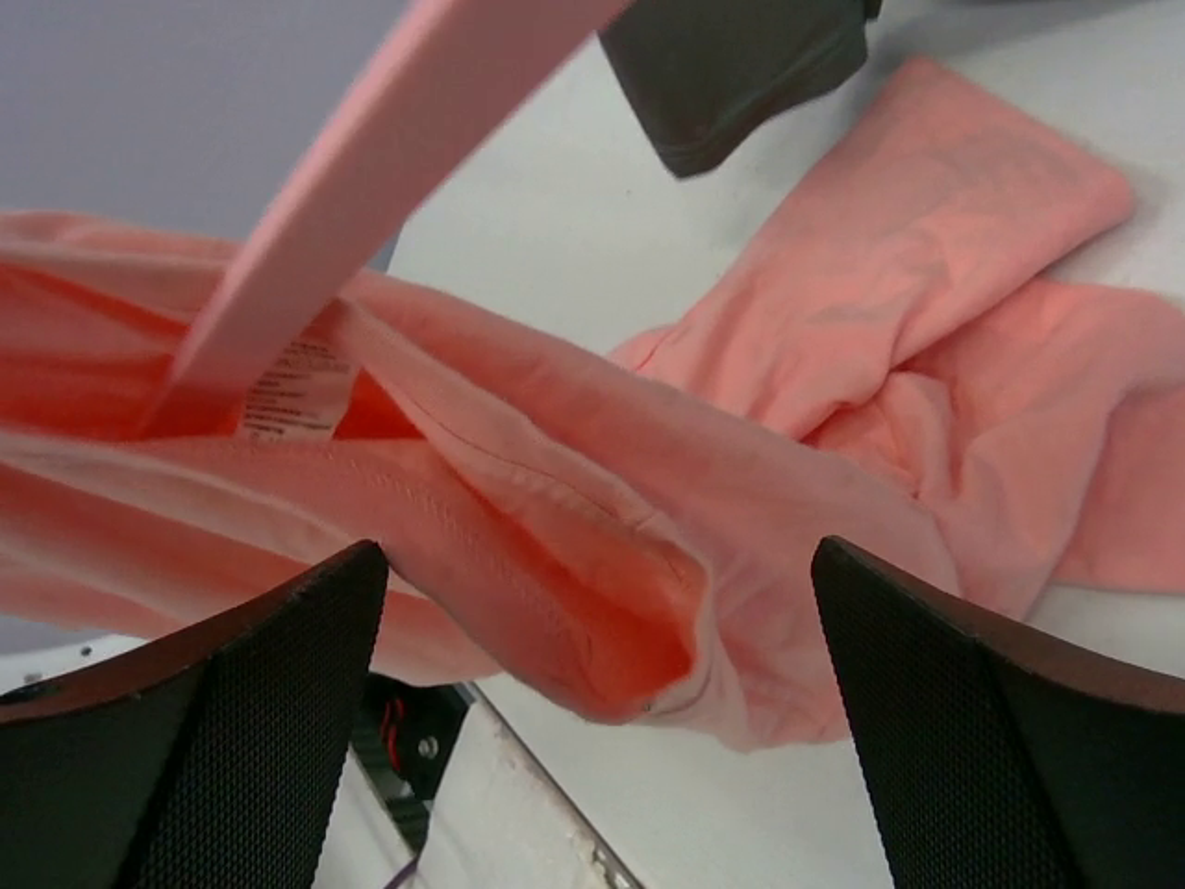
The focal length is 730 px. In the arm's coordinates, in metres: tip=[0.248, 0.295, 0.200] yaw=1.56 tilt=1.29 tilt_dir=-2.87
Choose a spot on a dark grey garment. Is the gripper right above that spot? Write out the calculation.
Dark grey garment: at (710, 69)
Going straight down, the gripper lands at: (655, 553)
Gap right in the picture ≈ -0.024 m, ignoring height (the point only appears right of the landing spot because of the viewpoint)
Gap up in the picture ≈ 0.199 m
Picture right, in the arm's axes = (cos(yaw), sin(yaw)) = (cos(1.56), sin(1.56)) = (0.011, 1.000)
Picture up, in the arm's axes = (-sin(yaw), cos(yaw)) = (-1.000, 0.011)
Move = gap right * picture right + gap up * picture up = -0.024 * (0.011, 1.000) + 0.199 * (-1.000, 0.011) = (-0.199, -0.022) m
Target = tip + move = (0.248, 0.295) + (-0.199, -0.022) = (0.049, 0.273) m
Distance to move = sqrt((-0.199)^2 + (-0.022)^2) = 0.200 m
Lined up (within 0.02 m)? 0.200 >= 0.02, so no
